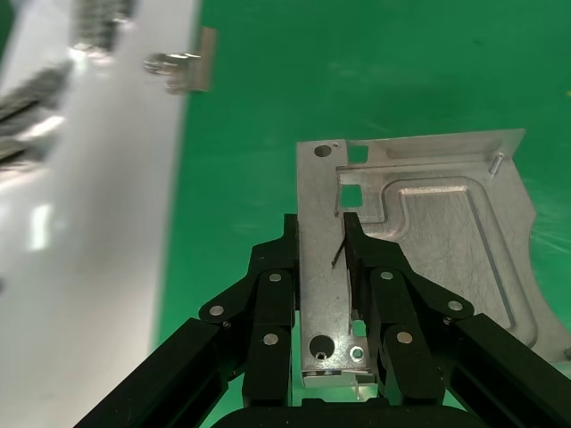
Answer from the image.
Looking at this photo, what's the depth of the spot at pixel 190,247?
a) 525 millimetres
b) 286 millimetres
b) 286 millimetres

Depth estimate for the spot at pixel 282,75, please.
a) 464 millimetres
b) 676 millimetres
c) 319 millimetres
d) 984 millimetres
c) 319 millimetres

I'd like the distance from the camera to the spot at pixel 186,264.
a) 283 millimetres
b) 613 millimetres
a) 283 millimetres

What distance is there between the spot at pixel 190,247 and the spot at pixel 550,88?
a) 481 millimetres
b) 864 millimetres
c) 268 millimetres
c) 268 millimetres

The spot at pixel 229,170 and the spot at pixel 564,283: which is further from the camera?
a) the spot at pixel 229,170
b) the spot at pixel 564,283
a) the spot at pixel 229,170

Tell me the distance from the viewpoint to the spot at pixel 550,88.
a) 104 millimetres
b) 68 millimetres
c) 249 millimetres
d) 161 millimetres
c) 249 millimetres

Please give distance of the spot at pixel 564,283 from the spot at pixel 186,264.
a) 238 millimetres
b) 72 millimetres
c) 131 millimetres
a) 238 millimetres

